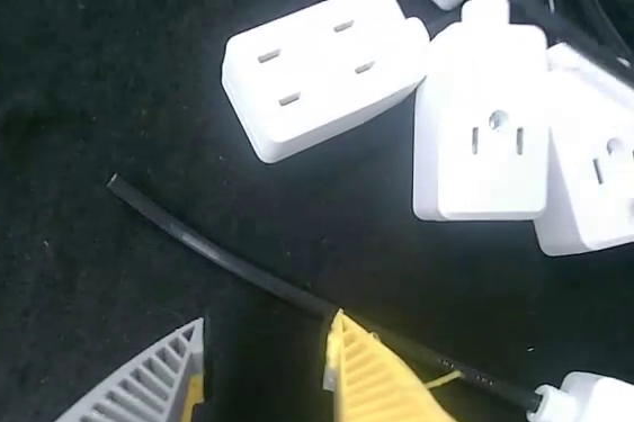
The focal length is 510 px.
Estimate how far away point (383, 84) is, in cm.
12.9
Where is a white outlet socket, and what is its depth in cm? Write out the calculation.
Location: (587, 216)
Edges: (584, 59), (584, 251)
Apparent size = 251 - 59 = 192 px
Actual size: about 5.1 cm
Distance from the camera = focal length * actual size / apparent size = 510 * 5.1 / 192 = 13.5 cm
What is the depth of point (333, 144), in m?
0.147
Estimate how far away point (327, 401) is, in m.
0.141
